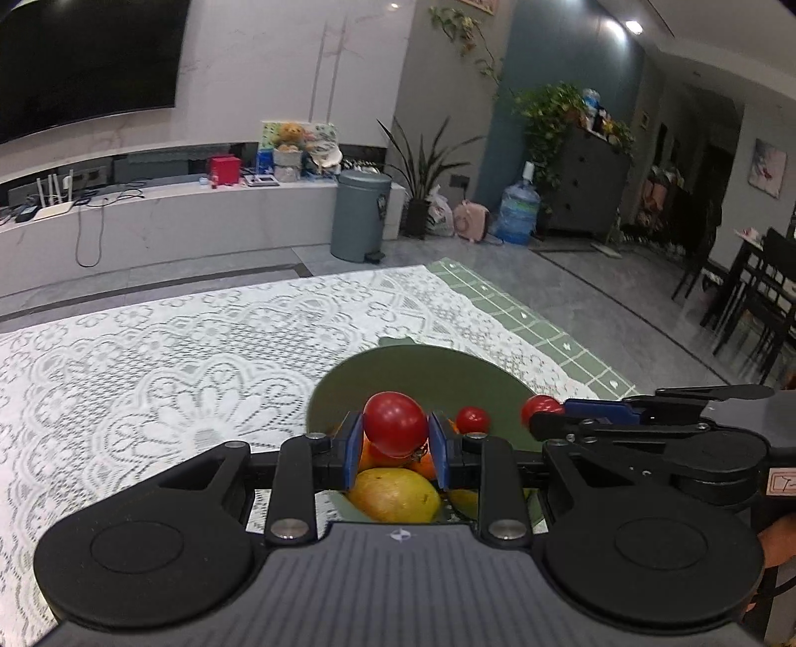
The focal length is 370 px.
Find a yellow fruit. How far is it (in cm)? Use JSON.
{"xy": [393, 495], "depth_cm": 22.8}
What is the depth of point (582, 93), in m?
2.389
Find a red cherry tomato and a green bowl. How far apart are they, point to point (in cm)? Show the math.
Red cherry tomato: at (396, 425), depth ≈ 14.3 cm
Green bowl: at (446, 380), depth ≈ 34.5 cm
Offset in the image plane ≈ 4.6 cm
Depth offset = 34.5 − 14.3 = 20.2 cm
Straight-line distance = √(offset in the image plane² + depth offset²) = √(4.6² + 20.2²) = 20.7 cm
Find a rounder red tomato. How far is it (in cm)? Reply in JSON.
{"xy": [540, 403], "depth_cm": 21.5}
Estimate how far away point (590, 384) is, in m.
0.472
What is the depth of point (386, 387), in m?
0.332
